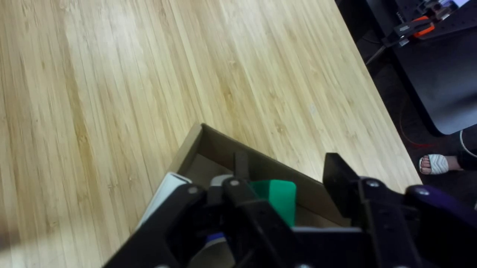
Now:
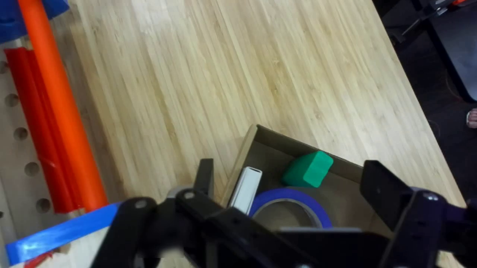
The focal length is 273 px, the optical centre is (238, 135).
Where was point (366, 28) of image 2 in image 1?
[334, 38]
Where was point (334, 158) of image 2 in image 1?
[299, 181]
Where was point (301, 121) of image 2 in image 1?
[259, 134]
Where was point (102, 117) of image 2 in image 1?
out of view
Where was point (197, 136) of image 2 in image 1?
[119, 144]
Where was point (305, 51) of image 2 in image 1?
[266, 54]
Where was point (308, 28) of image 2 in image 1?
[271, 31]
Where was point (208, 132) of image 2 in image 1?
[134, 139]
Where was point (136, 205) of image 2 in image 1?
on the gripper
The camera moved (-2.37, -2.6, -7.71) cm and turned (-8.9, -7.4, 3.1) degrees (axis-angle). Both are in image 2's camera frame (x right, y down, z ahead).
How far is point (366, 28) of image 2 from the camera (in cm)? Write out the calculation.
In image 1: (334, 38)
Lens distortion: small
With the camera's turn undone = (334, 38) rotated by (8.9, 7.4, -3.1) degrees = (378, -28)
Disparity in y = -28 − 28 = -56 px
Pixels from centre = -28 − 135 = -163 px
Depth = (focal length × move down − pixels from centre × move ahead) ÷ disparity = (273 × (-2.6) − (-163) × (-7.71)) ÷ (-56) = (-709.8 − 1256.73) ÷ (-56) = -1966.53 ÷ (-56) = 35.1 cm
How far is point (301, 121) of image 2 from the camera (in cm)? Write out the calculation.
In image 1: (259, 134)
Lens distortion: small
With the camera's turn undone = (259, 134) rotated by (8.9, 7.4, -3.1) degrees = (294, 89)
Disparity in y = 89 − 121 = -32 px
Pixels from centre = 89 − 135 = -46 px
Depth = (focal length × move down − pixels from centre × move ahead) ÷ disparity = (273 × (-2.6) − (-46) × (-7.71)) ÷ (-32) = (-709.8 − 354.66) ÷ (-32) = -1064.46 ÷ (-32) = 33.3 cm
